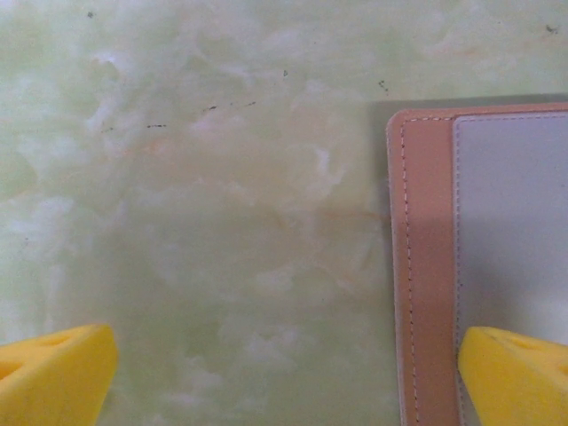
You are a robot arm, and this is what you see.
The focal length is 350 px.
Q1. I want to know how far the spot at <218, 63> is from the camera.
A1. 10.3 cm

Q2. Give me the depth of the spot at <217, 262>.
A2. 9.9 cm

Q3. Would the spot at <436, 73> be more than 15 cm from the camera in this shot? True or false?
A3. false

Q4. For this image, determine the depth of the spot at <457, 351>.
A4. 9.3 cm

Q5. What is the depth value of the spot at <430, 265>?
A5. 9.3 cm

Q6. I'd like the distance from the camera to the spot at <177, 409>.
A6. 9.6 cm

